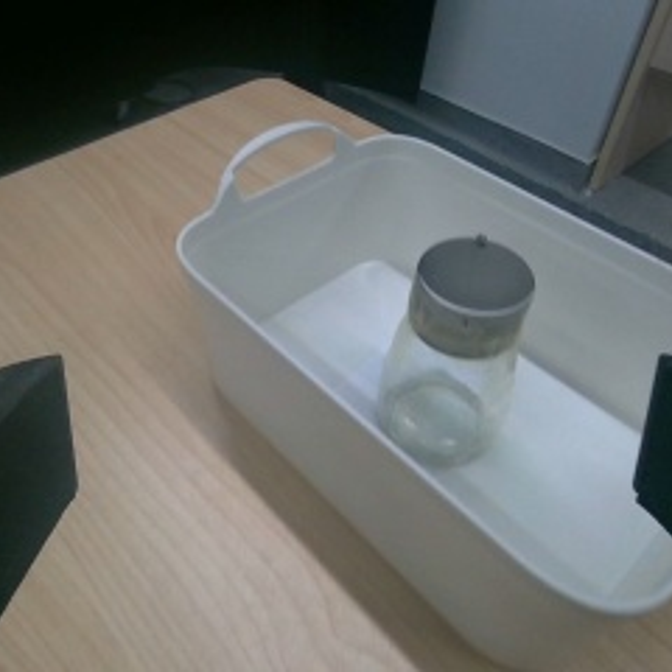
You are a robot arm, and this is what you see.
**Question:** If the image were rotated by two quarter turns, would the jar sit on the left or right?
**Answer:** Left

**Question:** Would tapping the jar from the left move it closer to the middle of the image?
**Answer:** No

